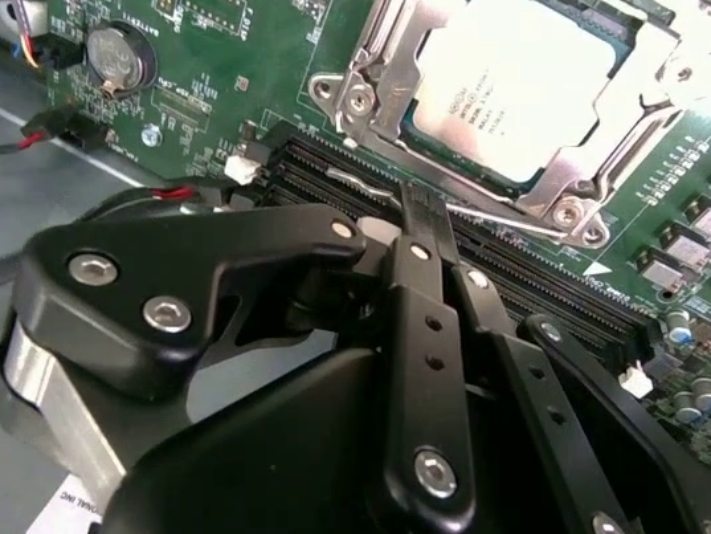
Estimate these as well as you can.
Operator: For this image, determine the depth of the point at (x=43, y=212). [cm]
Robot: About 17.2 cm.
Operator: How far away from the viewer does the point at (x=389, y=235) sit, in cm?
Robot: About 13.3 cm.
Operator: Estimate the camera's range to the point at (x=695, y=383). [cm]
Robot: About 17.7 cm.
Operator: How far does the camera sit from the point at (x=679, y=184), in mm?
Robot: About 143 mm.
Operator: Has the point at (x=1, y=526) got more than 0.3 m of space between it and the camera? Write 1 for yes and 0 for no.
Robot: 0
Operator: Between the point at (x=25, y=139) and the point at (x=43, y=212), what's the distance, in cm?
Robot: About 2.5 cm.
